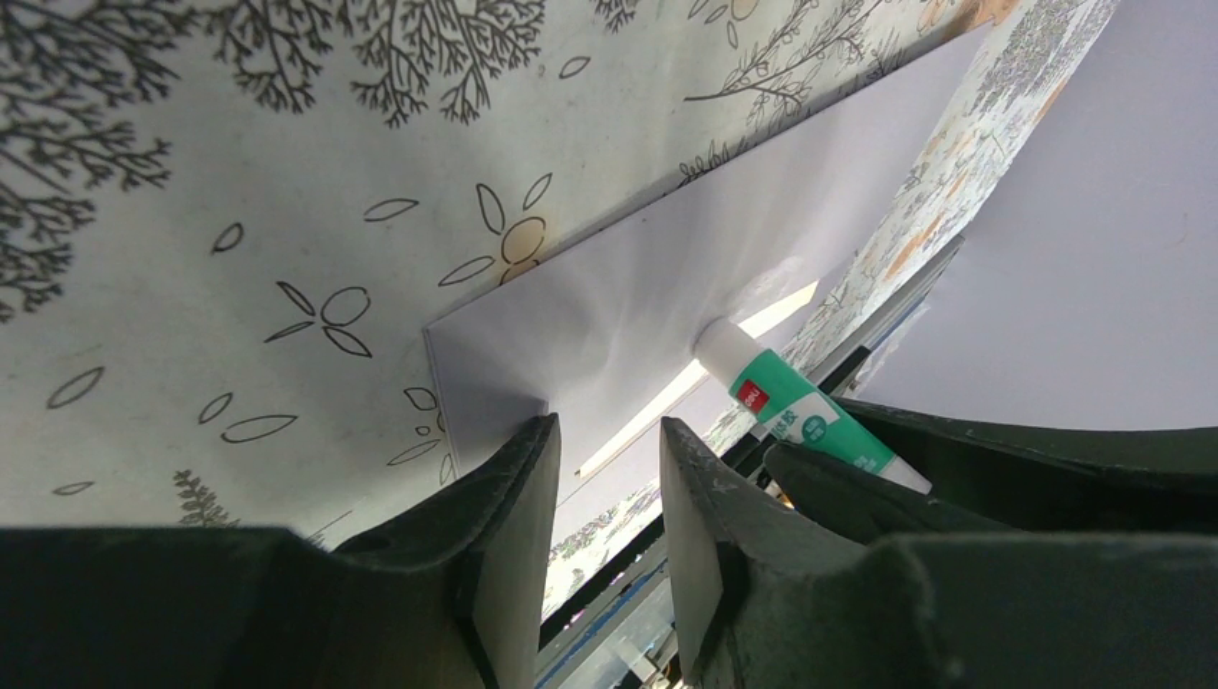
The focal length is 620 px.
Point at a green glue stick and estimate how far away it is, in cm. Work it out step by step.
Pixel: (797, 412)
Endpoints: (791, 441), (828, 397)
Apparent span = √((828 - 791)² + (441 - 397)²) = 57 px
True span ≈ 1.7 cm
Depth = focal length × true span / apparent span = 620 × 1.7 / 57 = 18.5 cm
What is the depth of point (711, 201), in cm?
14.0
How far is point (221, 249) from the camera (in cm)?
6.6
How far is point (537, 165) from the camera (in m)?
0.094
